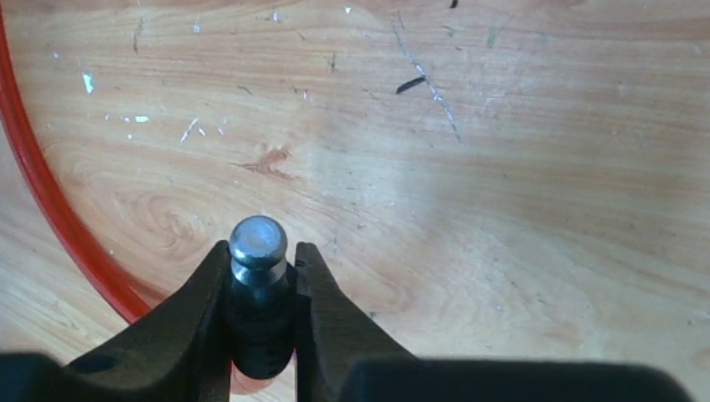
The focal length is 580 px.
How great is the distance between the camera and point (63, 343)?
33.6cm

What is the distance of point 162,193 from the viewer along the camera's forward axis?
9.82 inches

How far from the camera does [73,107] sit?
10.73 inches

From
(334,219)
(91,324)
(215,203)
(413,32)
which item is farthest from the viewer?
(91,324)

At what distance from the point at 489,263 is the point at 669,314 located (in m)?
0.046

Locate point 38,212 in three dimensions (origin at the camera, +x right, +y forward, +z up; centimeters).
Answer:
(-18.4, 31.7, -0.7)

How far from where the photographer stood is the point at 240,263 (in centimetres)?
11.1

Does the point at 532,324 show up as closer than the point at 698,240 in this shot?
No

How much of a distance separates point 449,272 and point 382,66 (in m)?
0.067

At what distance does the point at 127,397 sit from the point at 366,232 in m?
0.156

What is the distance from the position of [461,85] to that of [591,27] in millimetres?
36

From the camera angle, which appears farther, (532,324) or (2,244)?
(2,244)

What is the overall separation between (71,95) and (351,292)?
0.176m

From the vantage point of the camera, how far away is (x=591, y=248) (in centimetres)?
15.9

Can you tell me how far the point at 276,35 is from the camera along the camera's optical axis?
0.196 meters

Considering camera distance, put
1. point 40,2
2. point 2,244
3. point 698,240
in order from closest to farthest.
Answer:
1. point 698,240
2. point 40,2
3. point 2,244

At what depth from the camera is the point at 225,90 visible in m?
0.215

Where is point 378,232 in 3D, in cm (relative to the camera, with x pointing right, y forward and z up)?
(0.7, 19.3, -1.0)

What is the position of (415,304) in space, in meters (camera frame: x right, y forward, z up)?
(0.019, 0.192, -0.034)

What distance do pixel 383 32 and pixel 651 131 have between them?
3.02 inches

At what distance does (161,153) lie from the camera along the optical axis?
0.799ft

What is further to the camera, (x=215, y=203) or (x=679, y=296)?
(x=215, y=203)

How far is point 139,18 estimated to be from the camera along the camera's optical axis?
0.756ft
